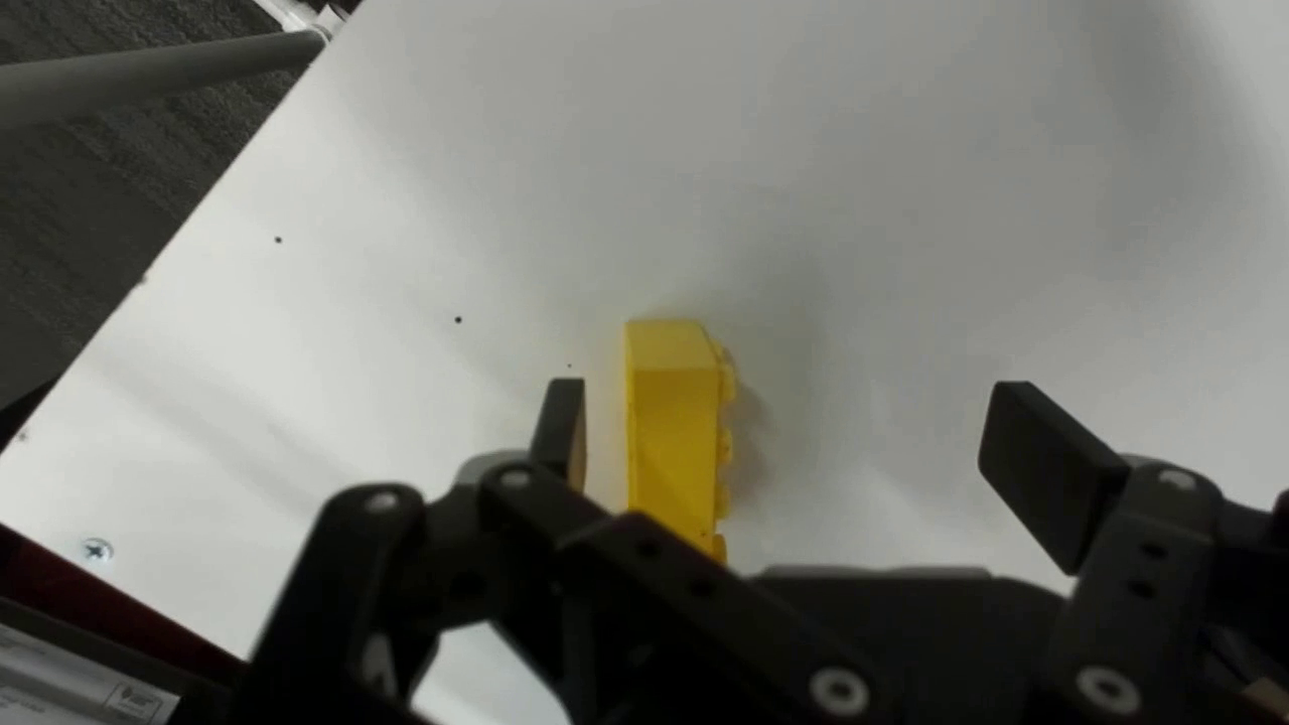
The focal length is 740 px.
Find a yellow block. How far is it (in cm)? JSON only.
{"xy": [673, 434], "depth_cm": 16.7}
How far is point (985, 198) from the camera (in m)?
0.183
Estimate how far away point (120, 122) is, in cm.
88.0
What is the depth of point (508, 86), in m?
0.164
